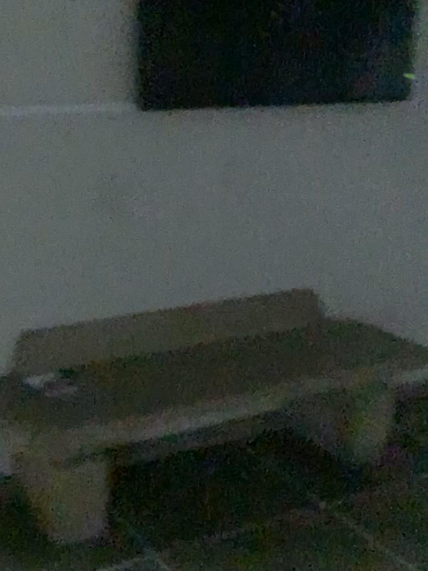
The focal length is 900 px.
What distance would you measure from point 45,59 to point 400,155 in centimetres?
168

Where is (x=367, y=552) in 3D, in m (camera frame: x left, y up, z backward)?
(-0.50, -0.87, -3.07)

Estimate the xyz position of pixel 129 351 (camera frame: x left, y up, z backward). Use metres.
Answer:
(0.32, -0.25, -3.40)

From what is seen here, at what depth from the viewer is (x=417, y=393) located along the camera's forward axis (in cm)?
430

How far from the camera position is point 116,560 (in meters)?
2.95

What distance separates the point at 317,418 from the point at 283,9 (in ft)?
5.33

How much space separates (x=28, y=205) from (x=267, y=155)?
101 centimetres

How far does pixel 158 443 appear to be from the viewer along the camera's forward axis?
10.1 feet

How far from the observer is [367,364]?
3504mm

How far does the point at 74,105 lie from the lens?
3.12m

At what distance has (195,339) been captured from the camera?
11.6 feet

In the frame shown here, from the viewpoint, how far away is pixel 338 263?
12.9 feet

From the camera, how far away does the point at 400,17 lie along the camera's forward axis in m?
3.67

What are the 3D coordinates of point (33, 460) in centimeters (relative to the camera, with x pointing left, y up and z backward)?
(59, -57, -293)

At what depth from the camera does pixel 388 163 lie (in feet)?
12.9
